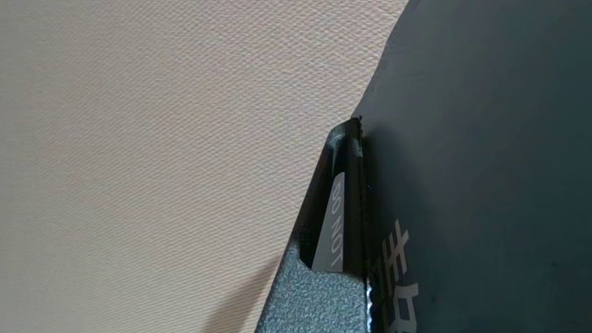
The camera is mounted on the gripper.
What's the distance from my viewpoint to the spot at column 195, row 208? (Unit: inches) It's about 7.9 inches away.
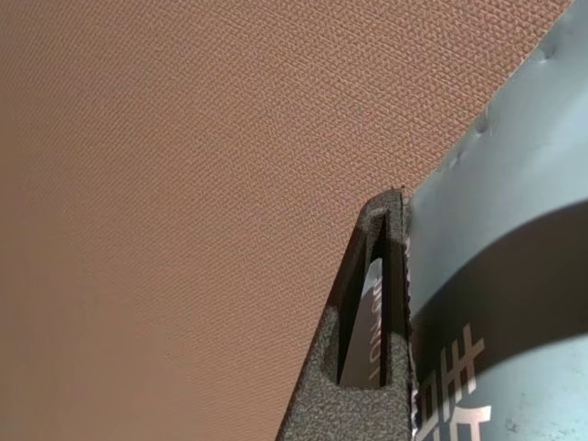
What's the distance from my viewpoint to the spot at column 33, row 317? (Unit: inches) It's about 13.7 inches away.
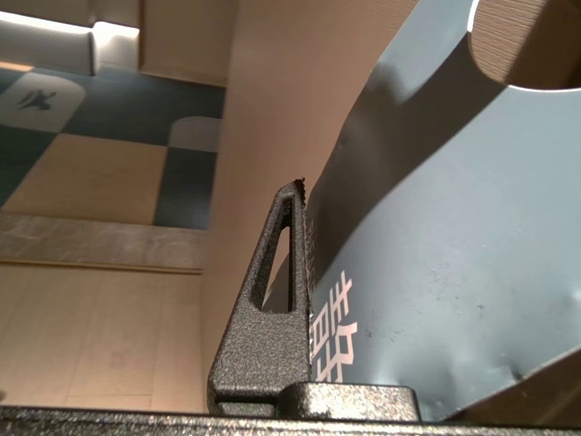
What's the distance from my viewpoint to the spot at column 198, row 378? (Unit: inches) It's about 40.7 inches away.
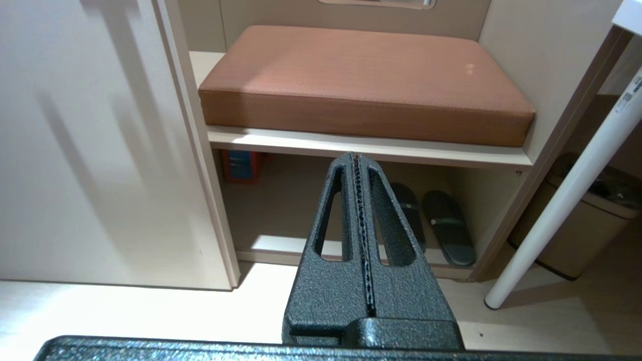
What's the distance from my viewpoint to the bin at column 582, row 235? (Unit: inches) It's about 33.9 inches away.
